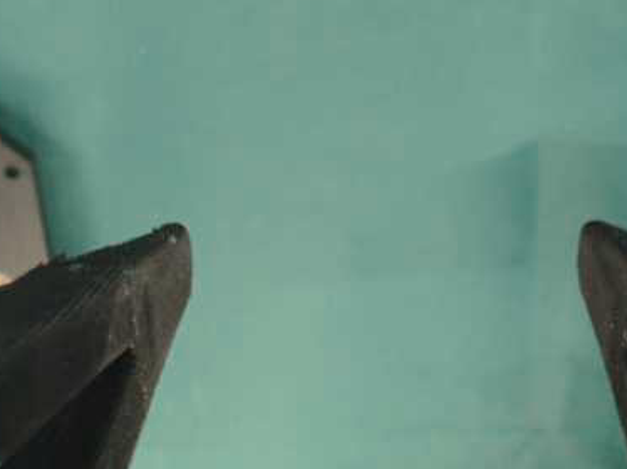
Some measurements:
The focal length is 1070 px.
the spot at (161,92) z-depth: 37.9 cm
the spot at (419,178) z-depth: 39.1 cm
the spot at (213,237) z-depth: 40.4 cm
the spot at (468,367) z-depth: 42.7 cm
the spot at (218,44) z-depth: 37.1 cm
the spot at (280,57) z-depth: 37.3 cm
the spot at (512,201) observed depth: 39.5 cm
